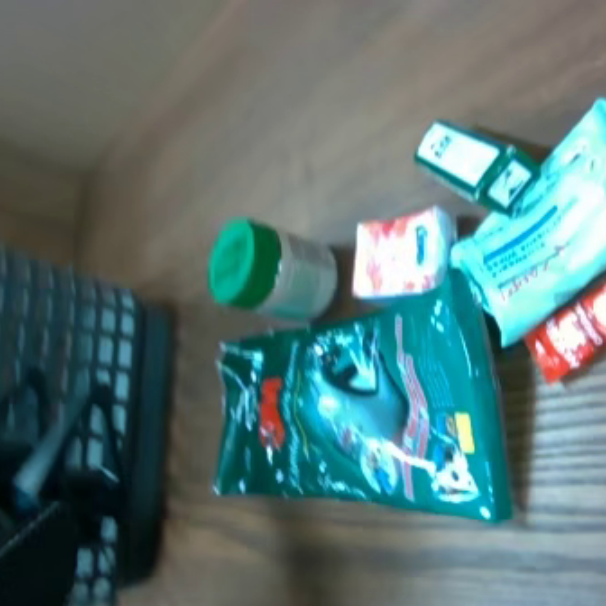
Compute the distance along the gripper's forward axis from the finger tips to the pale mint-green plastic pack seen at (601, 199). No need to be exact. 21 cm
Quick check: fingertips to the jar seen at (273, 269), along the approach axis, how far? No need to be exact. 33 cm
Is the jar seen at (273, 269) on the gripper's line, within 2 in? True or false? false
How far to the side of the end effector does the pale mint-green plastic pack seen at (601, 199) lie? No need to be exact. right: 12 cm
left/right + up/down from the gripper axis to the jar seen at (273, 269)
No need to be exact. left: 6 cm and down: 7 cm
